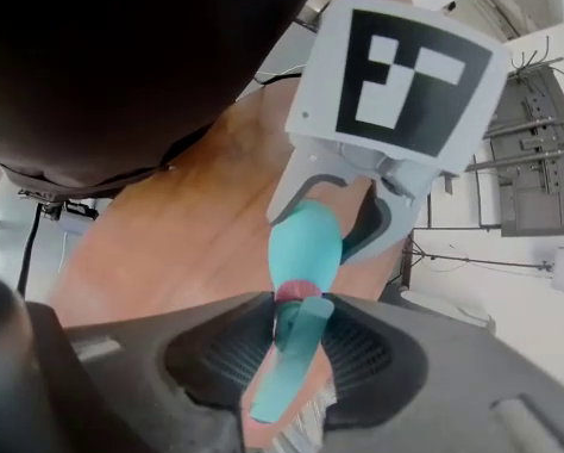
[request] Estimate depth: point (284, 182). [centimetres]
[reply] 14.2 cm
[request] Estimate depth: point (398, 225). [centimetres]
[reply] 13.6 cm
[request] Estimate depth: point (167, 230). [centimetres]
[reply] 25.8 cm
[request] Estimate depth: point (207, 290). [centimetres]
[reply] 28.8 cm
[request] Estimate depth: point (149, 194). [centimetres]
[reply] 24.4 cm
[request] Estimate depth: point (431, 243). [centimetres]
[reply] 124.1 cm
